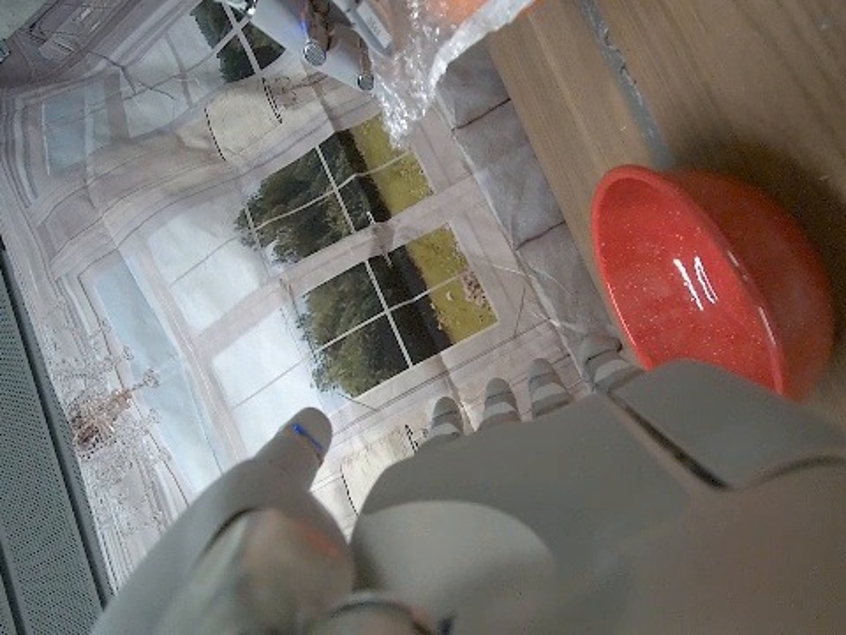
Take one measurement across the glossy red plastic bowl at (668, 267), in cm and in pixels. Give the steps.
Real size ≈ 13.0 cm
Edges: (596, 253), (831, 301)
Size in pixels = √((831 - 596)² + (301 - 253)²) = 240 px
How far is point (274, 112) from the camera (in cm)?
59.0
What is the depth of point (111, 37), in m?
0.705
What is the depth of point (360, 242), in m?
0.522
